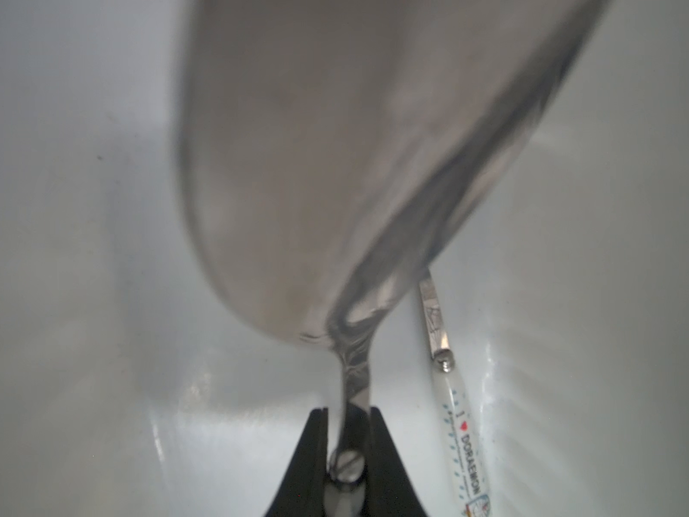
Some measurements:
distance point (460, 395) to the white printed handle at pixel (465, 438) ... 18 millimeters
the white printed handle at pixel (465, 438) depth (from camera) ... 120 millimeters
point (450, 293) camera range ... 112 millimeters
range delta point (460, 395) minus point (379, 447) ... 43 millimeters
